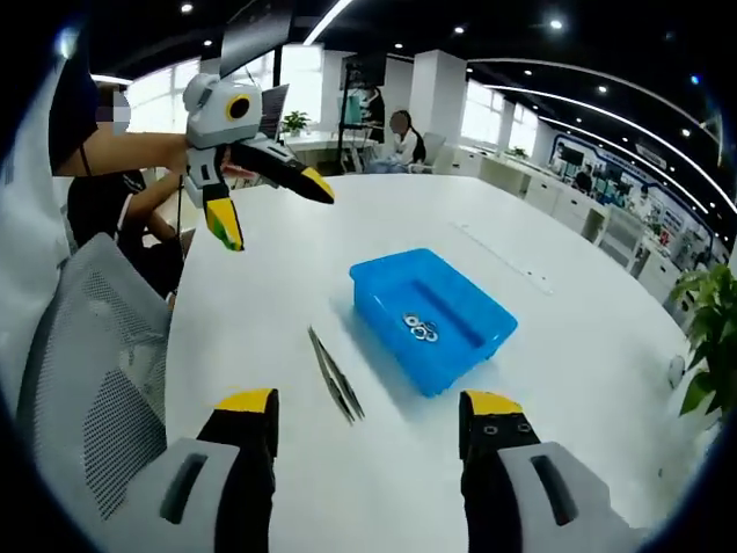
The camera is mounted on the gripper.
Prompt: Order point (482, 179) and point (358, 155) by distance to the camera: which is closest?
[A] point (358, 155)
[B] point (482, 179)
Response: [A]

Prompt: Tell me which of point (213, 384) and point (540, 201) is more distant from the lens.
[A] point (540, 201)
[B] point (213, 384)
Response: [A]

Prompt: Estimate the distance from the camera to point (378, 136).
[A] 2.22 m
[B] 1.02 m
[C] 0.47 m
Response: [A]

Prompt: how far away is point (206, 315) from the camera in this shot
[A] 0.27 m
[B] 0.59 m
Response: [A]

Prompt: What's the distance from my viewpoint to point (382, 307)?
[A] 0.07 m
[B] 0.13 m
[C] 0.24 m
[D] 0.04 m
Response: [C]

